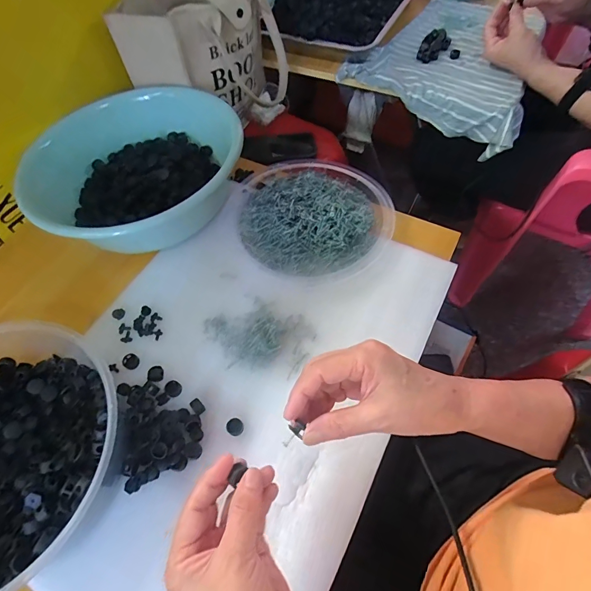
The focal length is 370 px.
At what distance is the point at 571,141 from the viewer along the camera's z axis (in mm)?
607

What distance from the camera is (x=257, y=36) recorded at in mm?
680

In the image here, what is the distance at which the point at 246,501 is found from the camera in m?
0.272

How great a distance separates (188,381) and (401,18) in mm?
844

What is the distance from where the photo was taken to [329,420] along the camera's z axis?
0.281 metres

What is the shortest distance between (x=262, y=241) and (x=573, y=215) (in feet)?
1.929

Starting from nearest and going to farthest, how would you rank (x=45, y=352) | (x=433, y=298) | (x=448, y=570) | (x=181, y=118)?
(x=448, y=570) < (x=45, y=352) < (x=433, y=298) < (x=181, y=118)

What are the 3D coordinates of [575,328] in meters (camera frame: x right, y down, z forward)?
(0.692, 0.082, 0.922)

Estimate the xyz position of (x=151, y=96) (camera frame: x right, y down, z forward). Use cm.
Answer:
(-21.9, -30.4, 57.1)

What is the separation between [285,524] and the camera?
1.215 feet

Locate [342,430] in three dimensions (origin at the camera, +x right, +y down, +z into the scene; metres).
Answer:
(0.035, 0.100, 0.276)

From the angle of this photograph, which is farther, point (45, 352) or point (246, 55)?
point (246, 55)

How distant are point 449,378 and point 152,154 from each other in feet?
1.781

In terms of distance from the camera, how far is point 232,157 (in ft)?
1.841

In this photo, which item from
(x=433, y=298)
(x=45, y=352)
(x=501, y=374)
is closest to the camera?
(x=45, y=352)

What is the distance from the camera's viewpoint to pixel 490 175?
2.313 ft

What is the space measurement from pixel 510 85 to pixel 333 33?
1.042 ft

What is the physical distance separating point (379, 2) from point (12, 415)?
910 mm

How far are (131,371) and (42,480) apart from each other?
141 mm

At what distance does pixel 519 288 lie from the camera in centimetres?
100.2

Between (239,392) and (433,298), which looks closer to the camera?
(239,392)

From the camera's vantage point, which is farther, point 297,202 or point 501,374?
point 501,374

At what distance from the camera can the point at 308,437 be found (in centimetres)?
28.1
